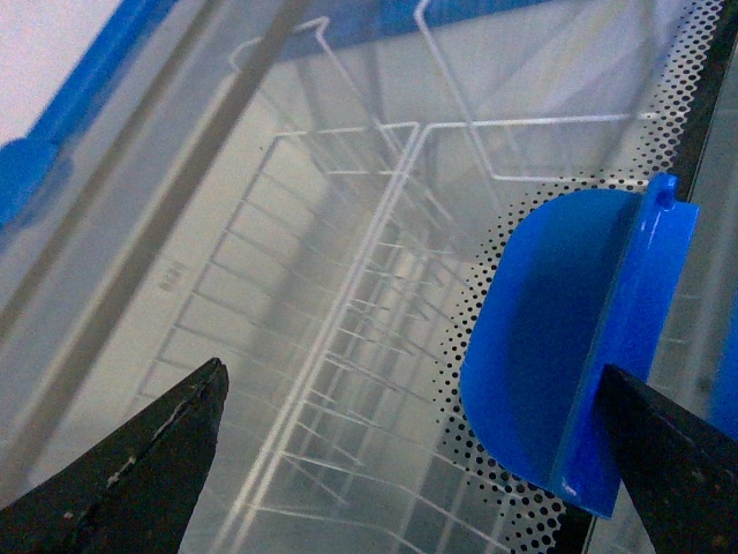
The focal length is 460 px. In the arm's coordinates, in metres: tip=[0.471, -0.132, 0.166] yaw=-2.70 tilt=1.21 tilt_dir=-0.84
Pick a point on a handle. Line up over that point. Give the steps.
Handle: at (564, 345)
Going straight down, the gripper lands at: (455, 408)
Gap right in the picture ≈ 0.029 m
Gap up in the picture ≈ 0.010 m
Picture right, in the arm's axes = (cos(yaw), sin(yaw)) = (cos(-2.70), sin(-2.70)) = (-0.904, -0.427)
Picture up, in the arm's axes = (-sin(yaw), cos(yaw)) = (0.427, -0.904)
Move = gap right · picture right + gap up · picture up = 0.029 · (-0.904, -0.427) + 0.010 · (0.427, -0.904) = (-0.022, -0.021) m
New position = tip + move = (0.471, -0.132) + (-0.022, -0.021) = (0.449, -0.153) m
Length of the move = √((-0.022)² + (-0.021)²) = 0.030 m
Already lined up (within 0.02 m)? 0.030 ≥ 0.02, so no
